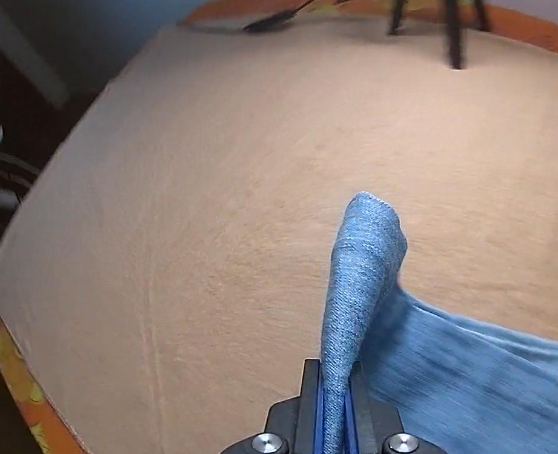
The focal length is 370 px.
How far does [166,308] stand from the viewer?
0.295 metres

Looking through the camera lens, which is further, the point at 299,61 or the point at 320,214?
the point at 299,61

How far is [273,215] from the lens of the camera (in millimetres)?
304

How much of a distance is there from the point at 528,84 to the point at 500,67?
3.5cm

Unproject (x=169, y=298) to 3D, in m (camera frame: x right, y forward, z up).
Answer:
(-0.092, 0.299, -0.057)

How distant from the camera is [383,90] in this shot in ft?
1.103

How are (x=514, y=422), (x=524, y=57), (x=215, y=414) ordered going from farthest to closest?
(x=524, y=57) > (x=215, y=414) > (x=514, y=422)

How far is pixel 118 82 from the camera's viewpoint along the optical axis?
21.04 inches

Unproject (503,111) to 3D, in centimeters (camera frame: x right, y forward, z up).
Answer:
(19.8, 28.5, 11.0)

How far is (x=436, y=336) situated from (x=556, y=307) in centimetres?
9.3

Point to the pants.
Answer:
(364, 276)

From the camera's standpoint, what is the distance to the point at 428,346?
0.208 m

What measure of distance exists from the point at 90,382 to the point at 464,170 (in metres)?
0.366

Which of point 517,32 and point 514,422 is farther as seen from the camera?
point 517,32

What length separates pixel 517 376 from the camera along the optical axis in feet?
0.604

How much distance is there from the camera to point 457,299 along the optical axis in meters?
0.226

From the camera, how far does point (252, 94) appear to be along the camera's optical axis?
0.393m

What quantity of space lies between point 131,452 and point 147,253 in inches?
6.89
